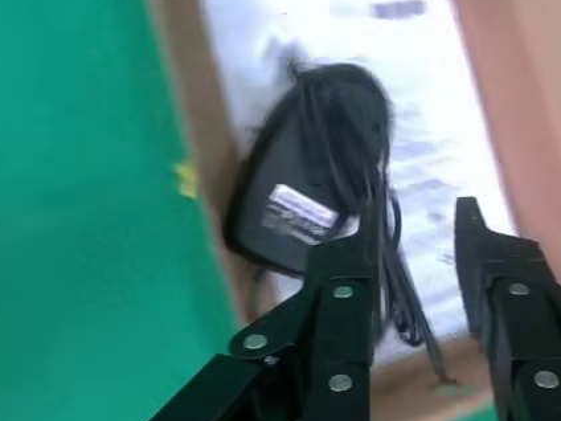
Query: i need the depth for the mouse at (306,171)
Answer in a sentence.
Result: From the lens, the mouse at (306,171) is about 10.7 inches away.
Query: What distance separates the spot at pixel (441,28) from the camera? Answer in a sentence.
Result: The distance from the camera to the spot at pixel (441,28) is 13.3 inches.
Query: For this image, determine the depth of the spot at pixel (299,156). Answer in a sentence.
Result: The distance between the camera and the spot at pixel (299,156) comes out to 10.7 inches.
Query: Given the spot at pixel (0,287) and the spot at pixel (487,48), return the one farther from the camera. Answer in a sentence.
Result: Seen from the camera, of the spot at pixel (0,287) and the spot at pixel (487,48) the further one is the spot at pixel (487,48).
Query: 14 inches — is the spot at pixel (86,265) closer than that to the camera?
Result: yes
